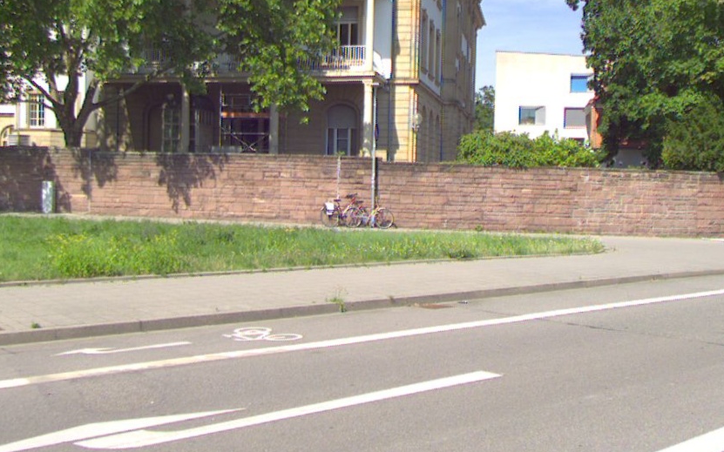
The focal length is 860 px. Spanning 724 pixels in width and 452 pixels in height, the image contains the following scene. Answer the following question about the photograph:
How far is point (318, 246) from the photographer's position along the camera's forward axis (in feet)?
59.0

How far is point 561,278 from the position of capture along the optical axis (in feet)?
50.6

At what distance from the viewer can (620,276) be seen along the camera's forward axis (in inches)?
650

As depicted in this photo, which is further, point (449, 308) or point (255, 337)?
point (449, 308)

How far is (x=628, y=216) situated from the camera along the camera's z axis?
30579mm

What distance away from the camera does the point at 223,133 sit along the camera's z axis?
43176 mm

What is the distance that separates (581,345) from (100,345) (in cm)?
489

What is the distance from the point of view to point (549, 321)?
36.4 ft

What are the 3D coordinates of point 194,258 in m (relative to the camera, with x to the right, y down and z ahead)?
(-2.96, 0.55, 15.07)

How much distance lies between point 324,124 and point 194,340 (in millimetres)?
33839

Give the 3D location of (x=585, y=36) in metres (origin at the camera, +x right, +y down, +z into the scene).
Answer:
(10.12, -8.34, 39.87)

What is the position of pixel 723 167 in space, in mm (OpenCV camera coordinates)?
(12924, -2031, 31954)

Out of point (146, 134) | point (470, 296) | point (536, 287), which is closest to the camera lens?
point (470, 296)

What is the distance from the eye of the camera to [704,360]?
847 centimetres

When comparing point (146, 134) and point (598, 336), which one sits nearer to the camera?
point (598, 336)

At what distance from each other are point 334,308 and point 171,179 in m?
19.8

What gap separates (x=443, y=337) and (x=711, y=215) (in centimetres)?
2518

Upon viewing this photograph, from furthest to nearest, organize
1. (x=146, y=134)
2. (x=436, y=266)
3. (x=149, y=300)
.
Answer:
1. (x=146, y=134)
2. (x=436, y=266)
3. (x=149, y=300)

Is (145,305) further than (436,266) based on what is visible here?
No

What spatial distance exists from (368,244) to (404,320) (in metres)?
8.47

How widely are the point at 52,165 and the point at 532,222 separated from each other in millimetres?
17270

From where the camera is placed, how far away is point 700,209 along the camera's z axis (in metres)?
31.7

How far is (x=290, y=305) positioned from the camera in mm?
10971
